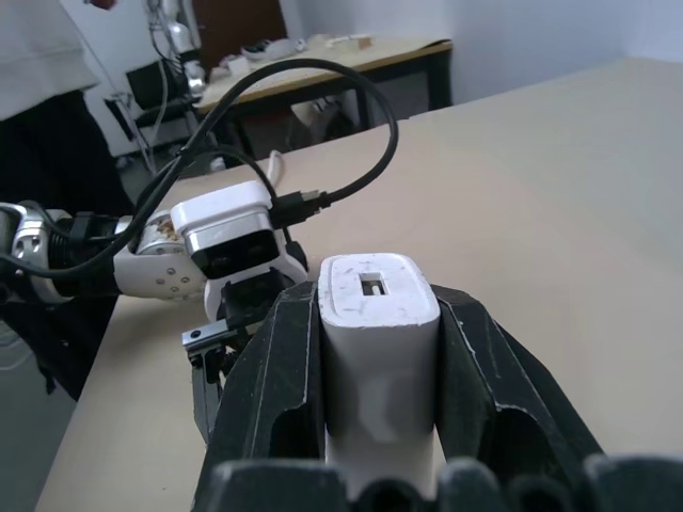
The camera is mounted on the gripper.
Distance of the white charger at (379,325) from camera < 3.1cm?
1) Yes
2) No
2
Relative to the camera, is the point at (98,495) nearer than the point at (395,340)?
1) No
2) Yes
1
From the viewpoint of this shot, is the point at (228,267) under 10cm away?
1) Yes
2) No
2
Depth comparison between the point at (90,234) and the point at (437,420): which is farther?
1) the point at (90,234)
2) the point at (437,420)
1
